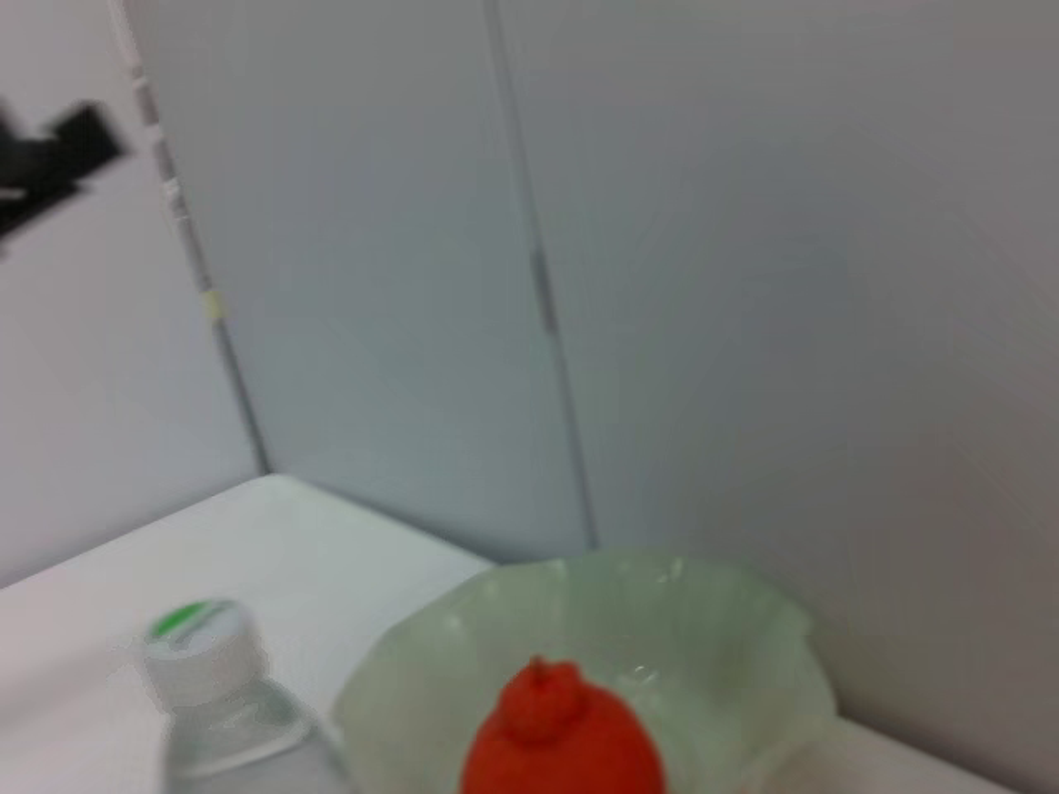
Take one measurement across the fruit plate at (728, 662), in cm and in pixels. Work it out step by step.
Real span ≈ 21.0 cm
Opposite edges: (354, 673), (821, 673)
Span in the image = 821 - 354 = 467 px
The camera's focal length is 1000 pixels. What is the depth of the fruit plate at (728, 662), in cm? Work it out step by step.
Distance = focal length · real span / span in the image = 1000 · 21.0 / 467 = 45.0 cm
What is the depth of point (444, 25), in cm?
51.4
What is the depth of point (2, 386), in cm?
73.8
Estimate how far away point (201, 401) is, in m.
0.844
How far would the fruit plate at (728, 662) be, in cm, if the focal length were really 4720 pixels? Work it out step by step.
Distance = focal length · real span / span in the image = 4720 · 21.0 / 467 = 212.2 cm
